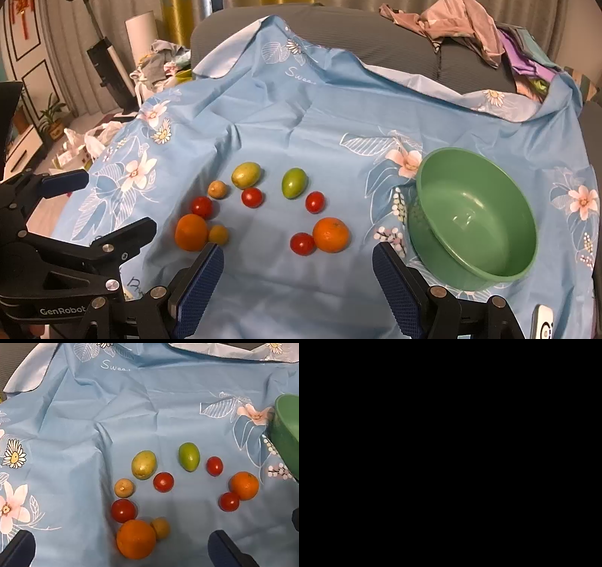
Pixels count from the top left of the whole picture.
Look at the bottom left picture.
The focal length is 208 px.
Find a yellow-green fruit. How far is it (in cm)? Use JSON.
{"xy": [144, 464], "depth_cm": 29.0}
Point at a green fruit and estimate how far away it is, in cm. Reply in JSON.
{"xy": [189, 457], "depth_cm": 29.3}
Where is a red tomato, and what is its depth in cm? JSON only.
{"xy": [124, 510], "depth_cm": 25.3}
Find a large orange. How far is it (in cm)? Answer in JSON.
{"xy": [136, 538], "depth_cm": 21.5}
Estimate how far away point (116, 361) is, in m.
0.541
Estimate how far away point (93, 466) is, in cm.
29.7
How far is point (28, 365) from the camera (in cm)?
50.2
